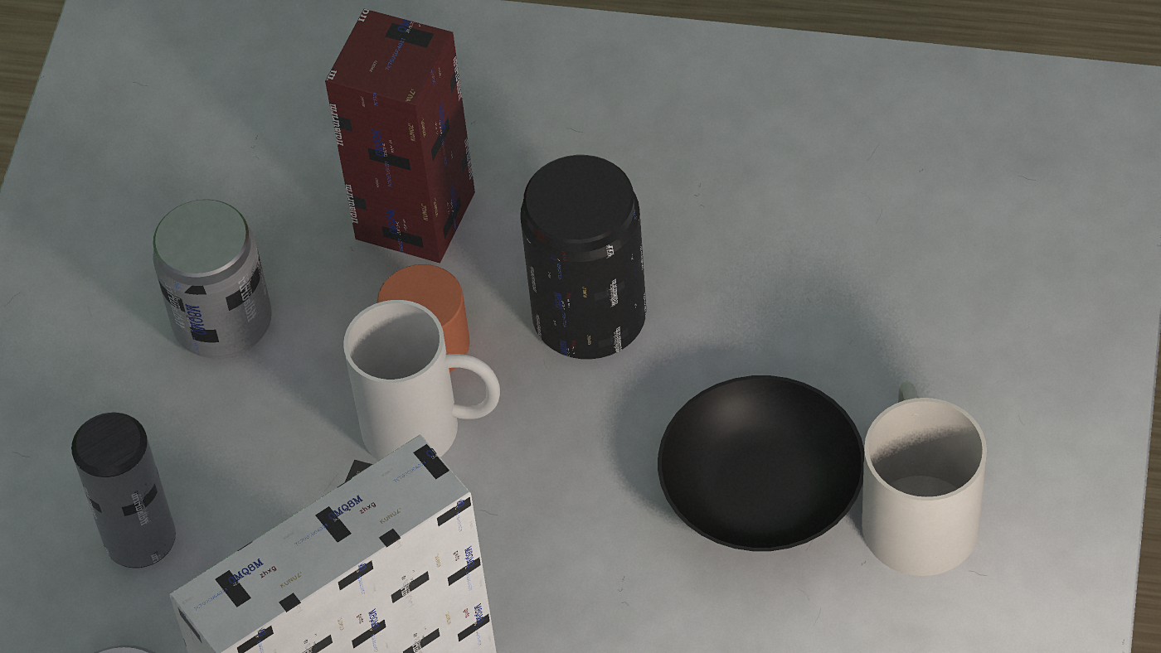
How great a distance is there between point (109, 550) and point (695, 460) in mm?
430

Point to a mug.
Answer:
[924, 466]

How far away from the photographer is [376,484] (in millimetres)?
1994

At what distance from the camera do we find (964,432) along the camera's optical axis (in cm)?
226.8

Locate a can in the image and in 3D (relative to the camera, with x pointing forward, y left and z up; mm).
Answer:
(123, 489), at (2247, 318, -114)

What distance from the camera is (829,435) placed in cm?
234.9

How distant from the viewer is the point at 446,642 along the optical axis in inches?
82.75

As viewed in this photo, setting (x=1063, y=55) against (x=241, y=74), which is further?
(x=1063, y=55)

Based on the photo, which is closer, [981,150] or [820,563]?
[820,563]

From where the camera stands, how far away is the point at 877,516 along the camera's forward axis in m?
2.26

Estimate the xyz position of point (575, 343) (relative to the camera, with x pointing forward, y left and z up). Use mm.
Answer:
(2397, 3, -13)

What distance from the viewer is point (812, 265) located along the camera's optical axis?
2.46 m

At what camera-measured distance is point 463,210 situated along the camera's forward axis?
2.50m

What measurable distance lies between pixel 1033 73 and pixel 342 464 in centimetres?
63.8

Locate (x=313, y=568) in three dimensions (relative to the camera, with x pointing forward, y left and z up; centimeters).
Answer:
(196.2, 16.2, -14.8)

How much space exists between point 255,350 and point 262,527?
157 millimetres

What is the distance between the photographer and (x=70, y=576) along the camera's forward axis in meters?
2.34

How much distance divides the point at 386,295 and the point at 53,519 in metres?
0.29
